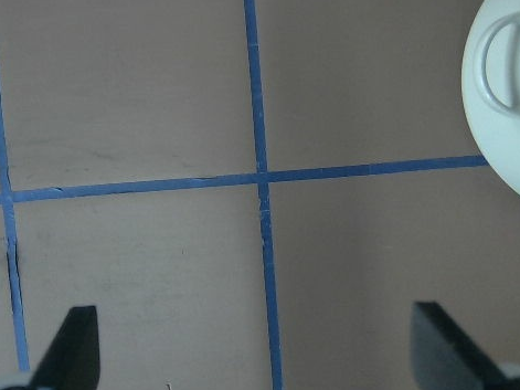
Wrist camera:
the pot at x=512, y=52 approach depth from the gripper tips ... 0.195 metres
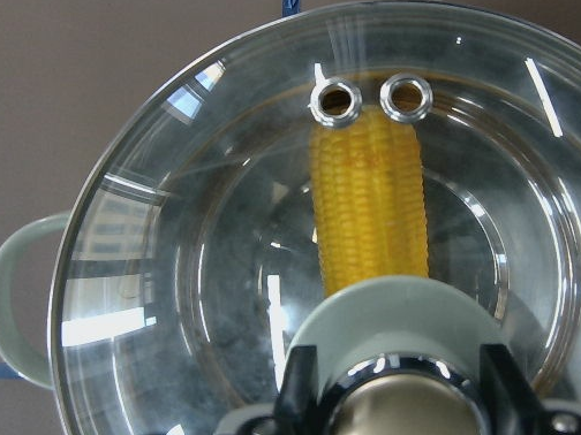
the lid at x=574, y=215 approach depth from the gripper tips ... 0.082 metres
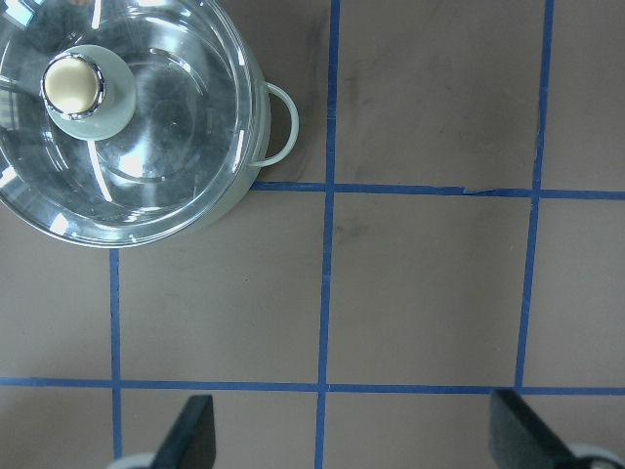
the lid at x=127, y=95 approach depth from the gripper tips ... 0.190 metres
